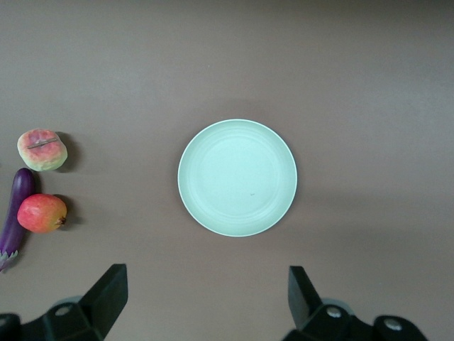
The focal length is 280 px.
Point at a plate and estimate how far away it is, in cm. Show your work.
Position in the image: (237, 177)
Endpoints: (177, 178), (297, 178)
Apparent size = 297 − 177 = 120 px
True size ≈ 23.0 cm
Depth = focal length × true size ÷ apparent size = 280 × 23.0 ÷ 120 = 53.7 cm
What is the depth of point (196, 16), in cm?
51.0
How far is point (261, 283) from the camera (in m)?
0.580
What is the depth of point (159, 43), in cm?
52.0
